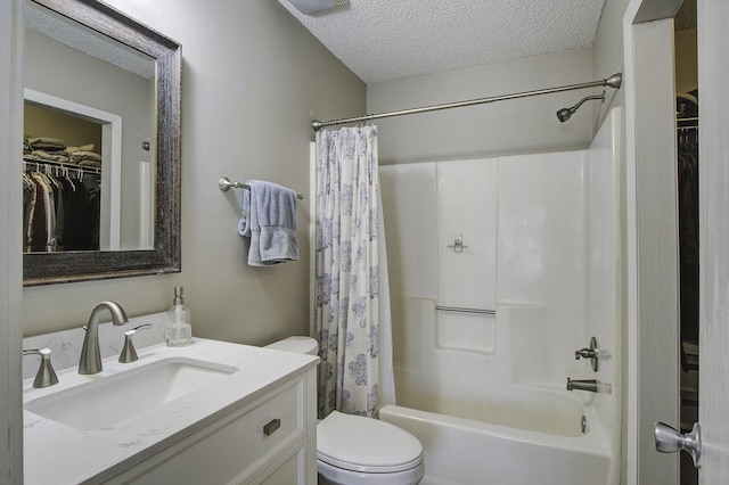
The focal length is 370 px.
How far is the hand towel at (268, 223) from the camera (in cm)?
162.1
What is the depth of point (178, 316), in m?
1.256
